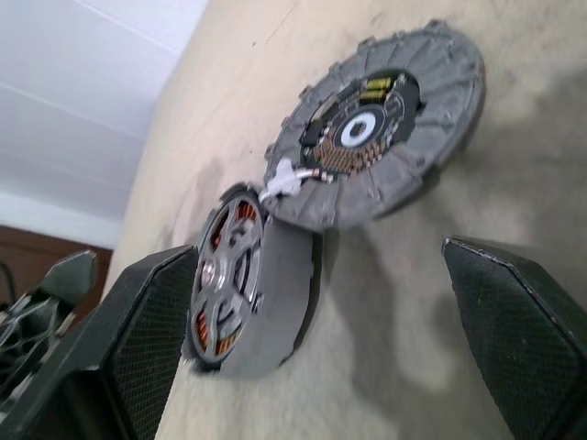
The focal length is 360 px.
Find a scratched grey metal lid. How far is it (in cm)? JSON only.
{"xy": [380, 173], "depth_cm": 11.7}
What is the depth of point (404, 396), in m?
0.104
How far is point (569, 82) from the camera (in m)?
0.095
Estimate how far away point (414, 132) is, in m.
0.114
